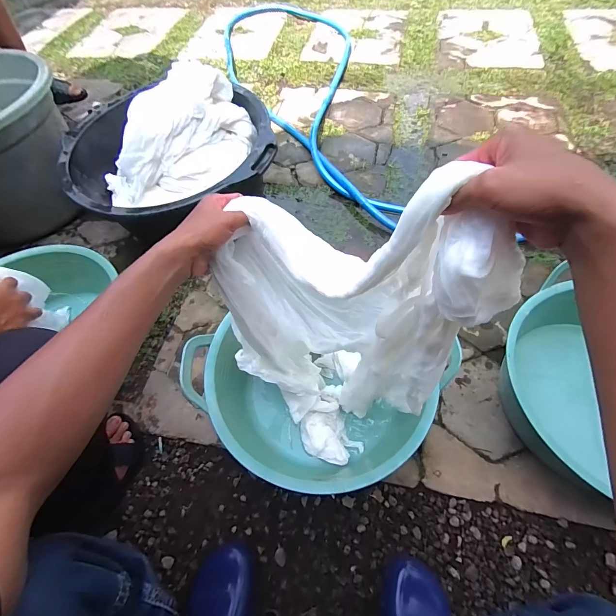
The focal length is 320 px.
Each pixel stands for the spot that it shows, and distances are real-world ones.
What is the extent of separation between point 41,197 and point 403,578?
1237 mm

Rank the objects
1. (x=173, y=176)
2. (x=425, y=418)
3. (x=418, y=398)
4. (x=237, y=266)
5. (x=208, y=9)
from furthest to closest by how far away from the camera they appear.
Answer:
(x=208, y=9) > (x=173, y=176) > (x=425, y=418) > (x=418, y=398) > (x=237, y=266)

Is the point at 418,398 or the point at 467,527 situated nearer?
the point at 418,398

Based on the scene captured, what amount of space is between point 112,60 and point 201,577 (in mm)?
1918

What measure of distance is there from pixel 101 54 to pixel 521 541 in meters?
2.27

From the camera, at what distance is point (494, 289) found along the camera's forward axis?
0.26 metres

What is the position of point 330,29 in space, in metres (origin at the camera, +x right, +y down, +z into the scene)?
(0.107, -1.299, 1.509)

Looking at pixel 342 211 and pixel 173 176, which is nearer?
pixel 173 176

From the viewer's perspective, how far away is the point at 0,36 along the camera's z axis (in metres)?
1.07

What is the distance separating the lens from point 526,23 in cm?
142.2

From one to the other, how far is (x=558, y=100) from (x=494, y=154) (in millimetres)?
1359

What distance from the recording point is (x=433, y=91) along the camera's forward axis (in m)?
1.24

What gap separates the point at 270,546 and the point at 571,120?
153.1cm

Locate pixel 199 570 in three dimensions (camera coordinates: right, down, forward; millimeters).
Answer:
(-184, 449, 550)

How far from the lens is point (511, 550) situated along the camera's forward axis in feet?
1.78

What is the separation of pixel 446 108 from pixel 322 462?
127.7 cm

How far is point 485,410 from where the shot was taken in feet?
2.15

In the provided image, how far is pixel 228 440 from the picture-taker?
513 millimetres

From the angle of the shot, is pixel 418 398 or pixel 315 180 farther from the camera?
pixel 315 180

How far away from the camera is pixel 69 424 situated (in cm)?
26.6

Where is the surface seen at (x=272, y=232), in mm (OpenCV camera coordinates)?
(-42, -91, 388)

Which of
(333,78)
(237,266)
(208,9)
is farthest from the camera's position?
(208,9)

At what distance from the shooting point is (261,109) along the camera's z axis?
0.83m
